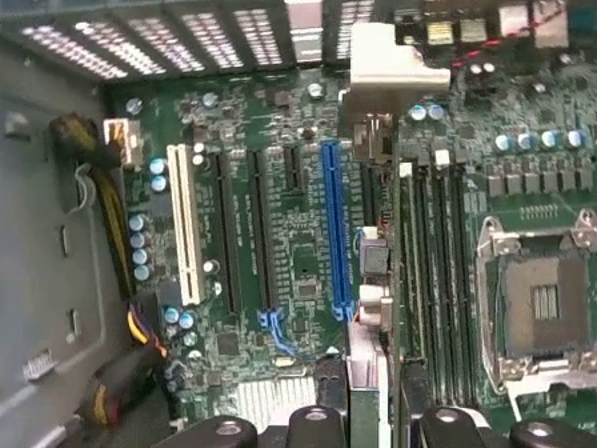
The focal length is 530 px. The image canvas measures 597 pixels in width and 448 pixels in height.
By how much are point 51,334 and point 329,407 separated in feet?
0.508

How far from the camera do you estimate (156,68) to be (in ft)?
0.888

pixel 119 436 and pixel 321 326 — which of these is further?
pixel 321 326

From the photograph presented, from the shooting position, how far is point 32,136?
226 mm

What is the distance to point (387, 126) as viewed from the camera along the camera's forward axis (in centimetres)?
13.9

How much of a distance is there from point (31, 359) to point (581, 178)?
0.280 meters

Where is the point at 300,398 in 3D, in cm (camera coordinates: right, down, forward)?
(0.2, 9.7, 29.3)

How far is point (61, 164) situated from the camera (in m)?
0.248

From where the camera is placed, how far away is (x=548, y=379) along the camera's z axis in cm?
28.1

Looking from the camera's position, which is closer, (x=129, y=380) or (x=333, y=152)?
(x=129, y=380)

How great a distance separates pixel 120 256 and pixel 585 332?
0.264 metres

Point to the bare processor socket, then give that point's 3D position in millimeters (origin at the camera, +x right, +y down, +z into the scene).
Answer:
(541, 298), at (139, 42, 288)

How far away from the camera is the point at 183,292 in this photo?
0.934ft

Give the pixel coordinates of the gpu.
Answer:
(371,298)

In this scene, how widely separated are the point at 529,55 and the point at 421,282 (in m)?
0.140

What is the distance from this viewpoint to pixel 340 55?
10.67 inches

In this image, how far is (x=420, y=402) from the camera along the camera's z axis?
0.120 meters

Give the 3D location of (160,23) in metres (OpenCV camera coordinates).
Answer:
(-0.053, -0.078, 0.206)

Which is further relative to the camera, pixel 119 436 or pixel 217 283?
pixel 217 283
